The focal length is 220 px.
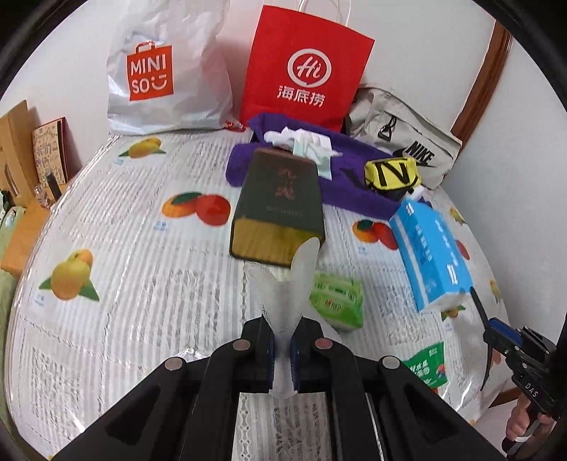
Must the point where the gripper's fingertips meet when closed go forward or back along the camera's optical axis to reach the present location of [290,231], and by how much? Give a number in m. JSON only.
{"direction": "forward", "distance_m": 0.048}

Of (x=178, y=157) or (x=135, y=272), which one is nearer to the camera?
(x=135, y=272)

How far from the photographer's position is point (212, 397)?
0.048 metres

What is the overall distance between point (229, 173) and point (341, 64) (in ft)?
1.057

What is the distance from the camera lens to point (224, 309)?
0.592 ft

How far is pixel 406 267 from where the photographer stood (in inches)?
10.47

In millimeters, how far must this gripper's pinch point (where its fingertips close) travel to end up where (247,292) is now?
73

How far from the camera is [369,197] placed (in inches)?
11.34

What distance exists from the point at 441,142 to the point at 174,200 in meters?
0.612

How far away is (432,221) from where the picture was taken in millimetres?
255

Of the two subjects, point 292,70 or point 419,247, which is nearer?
point 419,247

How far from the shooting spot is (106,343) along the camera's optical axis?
0.127 m

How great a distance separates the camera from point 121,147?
279 millimetres

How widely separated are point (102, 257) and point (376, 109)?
0.551 m

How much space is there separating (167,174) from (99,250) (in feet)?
0.471

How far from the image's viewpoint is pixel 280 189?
19.6 cm

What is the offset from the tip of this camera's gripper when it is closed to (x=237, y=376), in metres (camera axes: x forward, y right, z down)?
(-0.068, -0.014, 0.009)

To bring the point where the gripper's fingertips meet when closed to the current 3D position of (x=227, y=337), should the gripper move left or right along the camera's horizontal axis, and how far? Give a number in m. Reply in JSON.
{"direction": "left", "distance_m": 0.043}

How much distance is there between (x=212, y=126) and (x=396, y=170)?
347 mm

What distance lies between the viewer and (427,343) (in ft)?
0.663

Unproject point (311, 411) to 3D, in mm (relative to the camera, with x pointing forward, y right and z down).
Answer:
(141, 26, 136)

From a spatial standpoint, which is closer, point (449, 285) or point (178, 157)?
point (449, 285)

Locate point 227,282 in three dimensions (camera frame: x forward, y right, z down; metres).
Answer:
(0.198, -0.049, 0.033)

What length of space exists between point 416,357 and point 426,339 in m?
0.035

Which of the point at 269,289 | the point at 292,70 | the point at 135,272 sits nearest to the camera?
the point at 269,289

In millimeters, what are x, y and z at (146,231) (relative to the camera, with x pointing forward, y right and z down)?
(205, -146, -17)

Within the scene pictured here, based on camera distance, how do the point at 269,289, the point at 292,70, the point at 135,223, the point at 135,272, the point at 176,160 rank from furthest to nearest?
the point at 292,70
the point at 176,160
the point at 135,223
the point at 135,272
the point at 269,289
